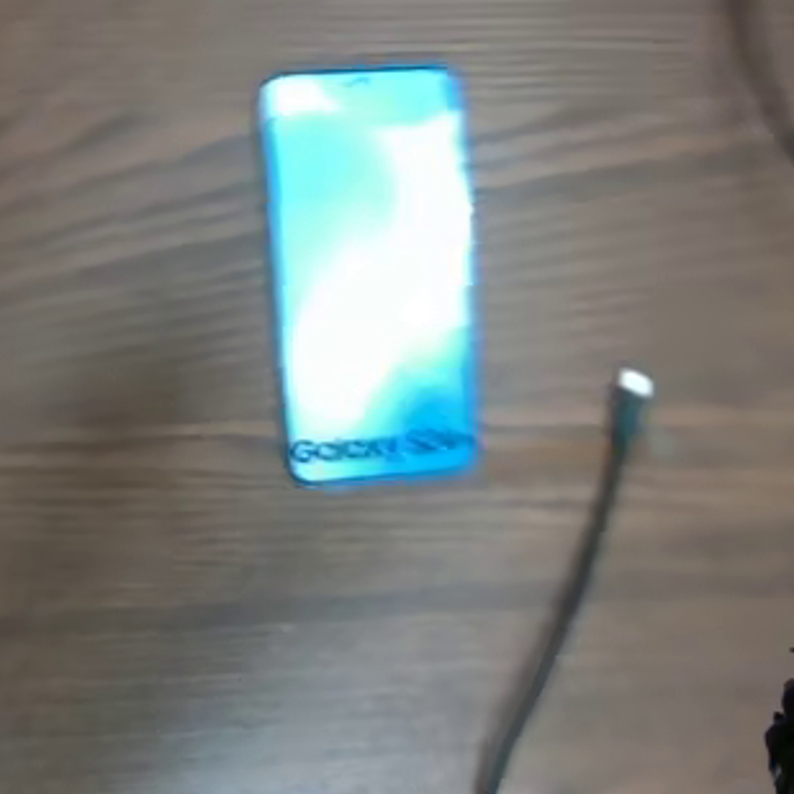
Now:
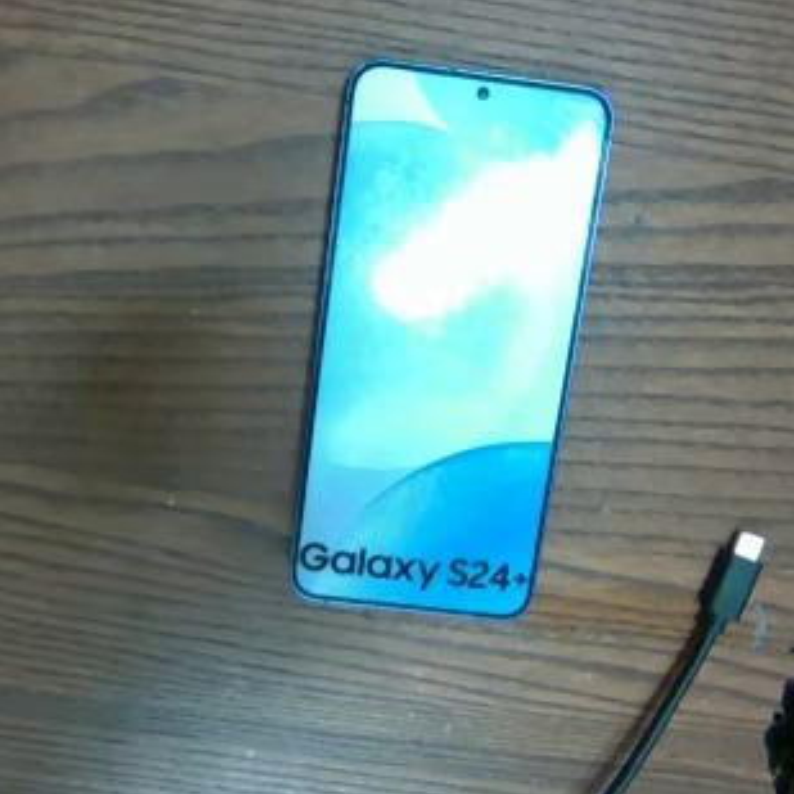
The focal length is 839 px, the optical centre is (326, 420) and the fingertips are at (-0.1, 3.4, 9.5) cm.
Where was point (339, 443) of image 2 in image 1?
[305, 359]
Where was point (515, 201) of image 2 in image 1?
[402, 152]
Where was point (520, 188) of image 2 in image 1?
[403, 143]
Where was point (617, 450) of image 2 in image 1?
[518, 328]
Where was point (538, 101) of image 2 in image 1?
[401, 80]
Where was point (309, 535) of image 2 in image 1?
[296, 435]
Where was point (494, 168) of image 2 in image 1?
[381, 132]
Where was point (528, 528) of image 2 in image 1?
[460, 396]
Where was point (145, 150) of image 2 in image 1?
[122, 168]
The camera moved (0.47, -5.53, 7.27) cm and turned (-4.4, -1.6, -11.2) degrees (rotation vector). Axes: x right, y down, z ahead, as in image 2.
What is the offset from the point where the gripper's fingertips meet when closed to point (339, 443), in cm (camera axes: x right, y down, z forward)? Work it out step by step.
In image 1: (305, 359)
Lens distortion: small
With the camera's turn undone = (305, 359) rotated by (4.4, 1.6, 11.2) degrees = (347, 293)
Parallax in y = 293 - 443 = -150 px
Pixels from centre = 293 - 420 = -127 px
Depth = (focal length · move down - pixels from centre · move ahead) / parallax = (839 · (-5.53) - (-127) · 7.27) / (-150) = (-4639.67 - (-923.29)) / (-150) = -3716.38 / (-150) = 24.8 cm
Right of the camera = (x - centre x) · depth / focal length = (339 - 326) · 24.8 / 839 = 0.4 cm
Down from the camera = (y - centre y) · depth / focal length = (443 - 420) · 24.8 / 839 = 0.7 cm
From the fingertips = (right, down, depth) - fingertips = (0.4, 0.7, 24.8) - (-0.1, 3.4, 9.5) = (0.5, -2.7, 15.3) cm
If I closed now, would that point be between the fingertips? no
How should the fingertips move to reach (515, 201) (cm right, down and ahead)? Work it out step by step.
In image 1: (402, 152)
Lens distortion: small
With the camera's turn undone = (402, 152) rotated by (4.4, 1.6, 11.2) degrees = (487, 101)
Parallax in y = 101 - 201 = -100 px
Pixels from centre = 101 - 420 = -319 px
Depth = (focal length · move down - pixels from centre · move ahead) / parallax = (839 · (-5.53) - (-319) · 7.27) / (-100) = (-4639.67 - (-2319.13)) / (-100) = -2320.54 / (-100) = 23.2 cm
Right of the camera = (x - centre x) · depth / focal length = (515 - 326) · 23.2 / 839 = 5.2 cm
Down from the camera = (y - centre y) · depth / focal length = (201 - 420) · 23.2 / 839 = -6.1 cm
From the fingertips = (right, down, depth) - fingertips = (5.2, -6.1, 23.2) - (-0.1, 3.4, 9.5) = (5.3, -9.5, 13.7) cm
If I closed now, would that point be between the fingertips? no
